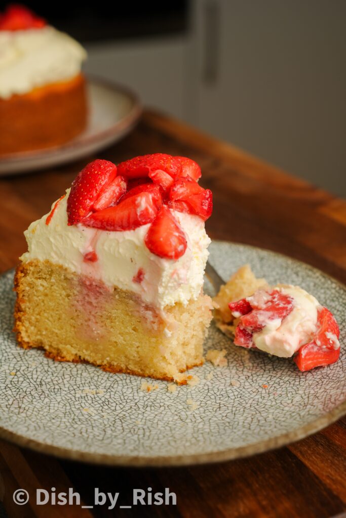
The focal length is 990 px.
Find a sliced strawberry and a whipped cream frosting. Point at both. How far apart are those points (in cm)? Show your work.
Sliced strawberry: pixel (125, 213), depth ≈ 46.6 cm
Whipped cream frosting: pixel (123, 256), depth ≈ 47.1 cm
Difference across the image ≈ 2.0 cm
Depth difference = 47.1 - 46.6 = 0.5 cm
Straight-line distance = √(difference across the image² + depth difference²) = √(2.0² + 0.5²) = 2.1 cm
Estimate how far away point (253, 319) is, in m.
0.48
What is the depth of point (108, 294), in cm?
48.7
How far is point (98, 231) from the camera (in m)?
0.48
